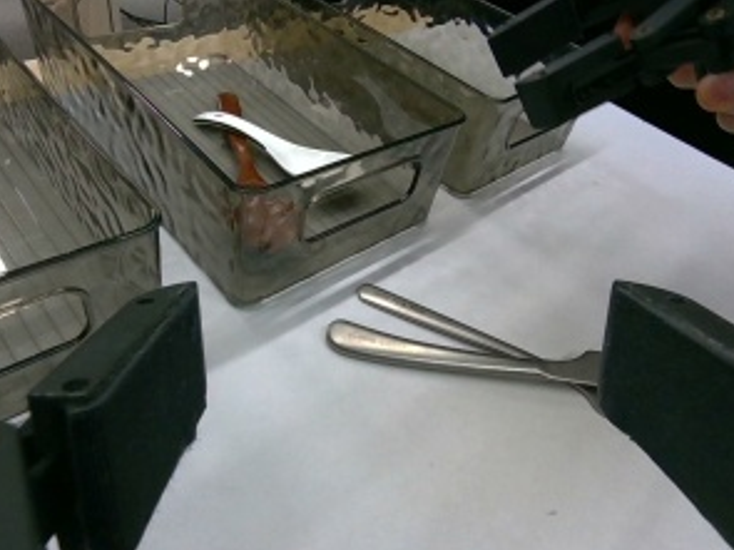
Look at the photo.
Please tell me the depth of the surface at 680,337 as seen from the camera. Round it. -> 8 centimetres.
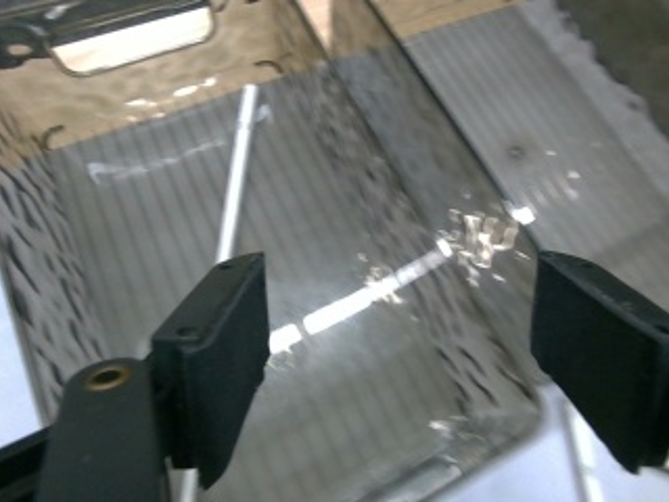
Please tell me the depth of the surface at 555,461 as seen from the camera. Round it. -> 22 centimetres.
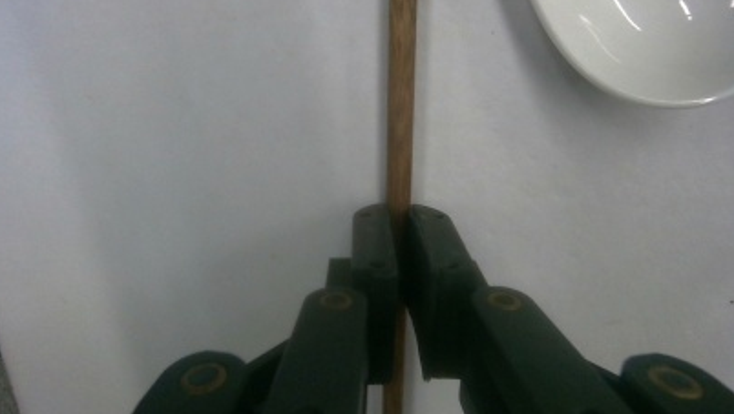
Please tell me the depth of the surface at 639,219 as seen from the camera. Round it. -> 11 centimetres.
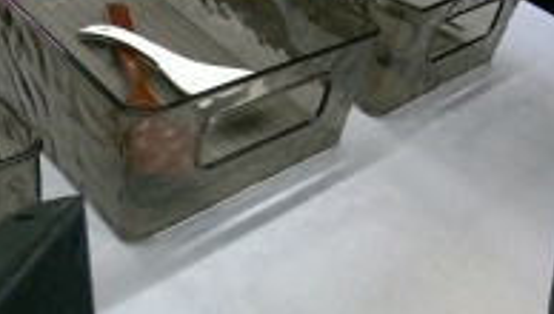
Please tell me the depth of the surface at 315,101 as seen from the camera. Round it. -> 37 centimetres.
